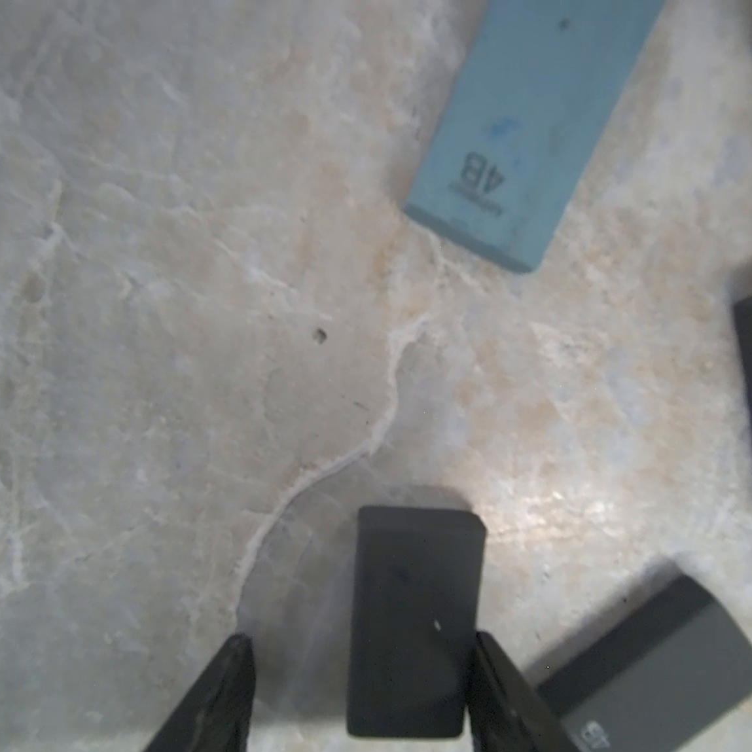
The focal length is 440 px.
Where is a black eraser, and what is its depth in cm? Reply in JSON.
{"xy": [413, 626], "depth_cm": 8.5}
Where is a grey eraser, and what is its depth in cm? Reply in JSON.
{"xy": [654, 680], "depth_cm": 9.0}
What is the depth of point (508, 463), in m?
0.09
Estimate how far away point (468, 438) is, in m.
0.09
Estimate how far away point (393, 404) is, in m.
0.09
